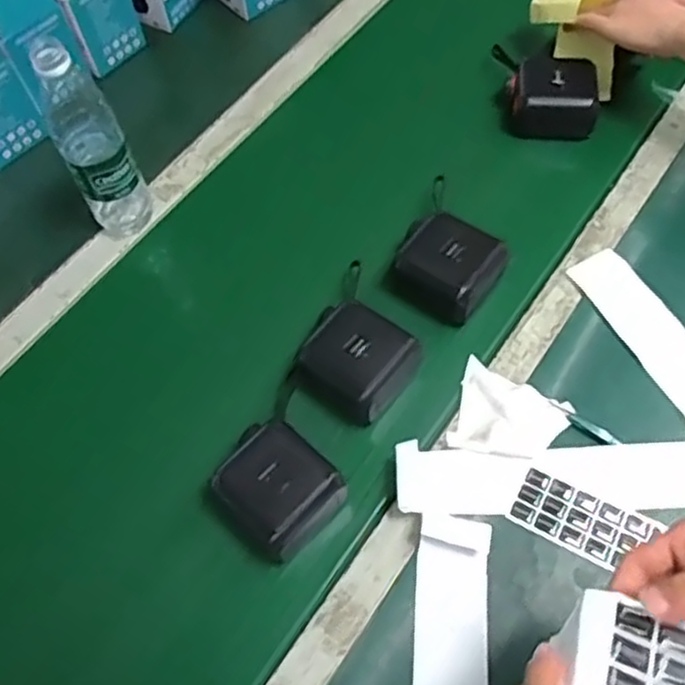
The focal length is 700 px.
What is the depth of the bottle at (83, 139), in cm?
70.7
